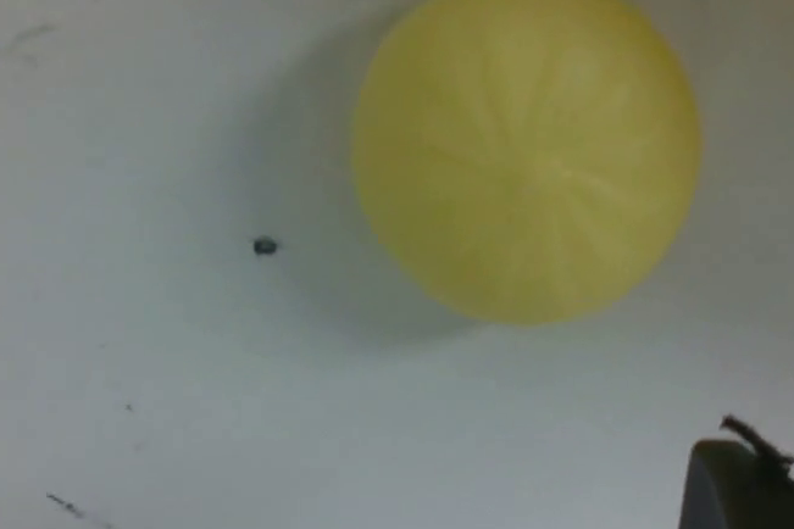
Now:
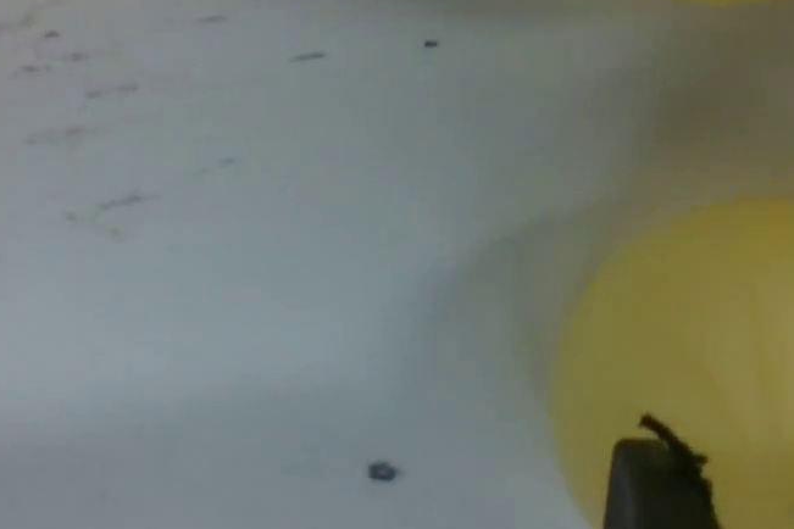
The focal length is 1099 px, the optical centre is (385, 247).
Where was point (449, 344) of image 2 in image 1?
[314, 125]
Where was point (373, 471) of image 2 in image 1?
[257, 246]
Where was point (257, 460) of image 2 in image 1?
[171, 245]
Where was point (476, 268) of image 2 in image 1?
[327, 57]
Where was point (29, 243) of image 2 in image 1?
out of view
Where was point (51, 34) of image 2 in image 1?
out of view
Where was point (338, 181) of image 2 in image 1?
out of view
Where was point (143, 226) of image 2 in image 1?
[56, 51]
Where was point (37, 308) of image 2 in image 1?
out of view
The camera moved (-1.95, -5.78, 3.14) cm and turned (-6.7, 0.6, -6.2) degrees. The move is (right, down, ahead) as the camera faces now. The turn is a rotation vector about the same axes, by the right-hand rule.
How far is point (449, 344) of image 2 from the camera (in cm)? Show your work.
In image 1: (314, 125)
Lens distortion: small
Corrected for the turn = (314, 125) rotated by (6.7, -0.6, 6.2) degrees = (322, -15)
Parallax in y = -15 - 344 = -359 px
Pixels from centre = -15 - 247 = -262 px
Depth = (focal length * move down - pixels from centre * move ahead) / parallax = (1099 * (-5.78) - (-262) * 3.14) / (-359) = (-6352.22 - (-822.68)) / (-359) = -5529.54 / (-359) = 15.4 cm
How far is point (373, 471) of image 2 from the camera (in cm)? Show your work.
In image 1: (257, 246)
Lens distortion: small
Corrected for the turn = (257, 246) rotated by (6.7, -0.6, 6.2) degrees = (252, 102)
Parallax in y = 102 - 471 = -369 px
Pixels from centre = 102 - 247 = -145 px
Depth = (focal length * move down - pixels from centre * move ahead) / parallax = (1099 * (-5.78) - (-145) * 3.14) / (-369) = (-6352.22 - (-455.3)) / (-369) = -5896.92 / (-369) = 16.0 cm
